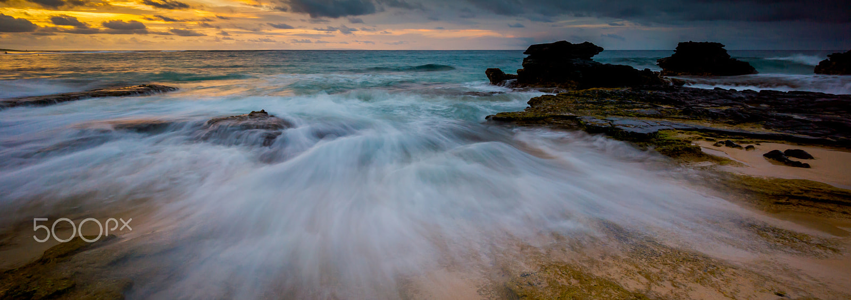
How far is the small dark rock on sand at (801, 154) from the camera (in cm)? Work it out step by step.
Opposite edges: (783, 152), (813, 157)
True size ~ 36.0 cm
Apparent size = sqrt((813 - 783)**2 + (157 - 152)**2) = 30 px
Focal length ~ 320 px
Distance from the camera = focal length * true size / apparent size = 320 * 36.0 / 30 = 384.0 cm
